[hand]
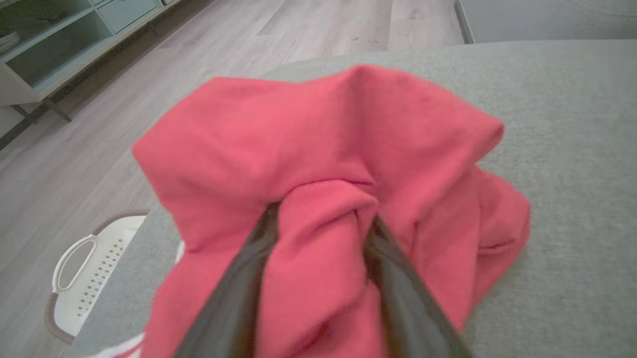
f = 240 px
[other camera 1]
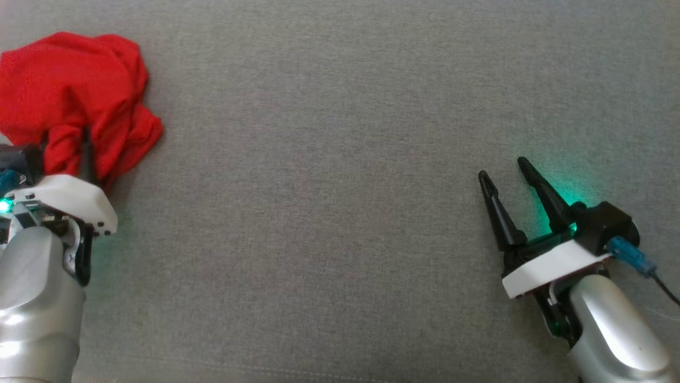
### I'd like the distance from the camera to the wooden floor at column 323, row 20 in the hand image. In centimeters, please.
131.8 centimeters

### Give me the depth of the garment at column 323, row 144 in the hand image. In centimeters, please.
9.3 centimeters

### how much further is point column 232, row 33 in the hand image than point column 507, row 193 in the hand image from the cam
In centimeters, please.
133.8 centimeters

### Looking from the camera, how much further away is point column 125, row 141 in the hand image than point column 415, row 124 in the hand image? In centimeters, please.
86.3 centimeters

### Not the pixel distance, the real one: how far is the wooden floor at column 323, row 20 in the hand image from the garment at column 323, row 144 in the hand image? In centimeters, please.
153.1 centimeters

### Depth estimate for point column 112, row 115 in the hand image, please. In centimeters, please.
111.3 centimeters

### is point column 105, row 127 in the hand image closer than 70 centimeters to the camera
No

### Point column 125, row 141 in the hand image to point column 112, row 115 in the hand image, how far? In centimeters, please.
29.6 centimeters

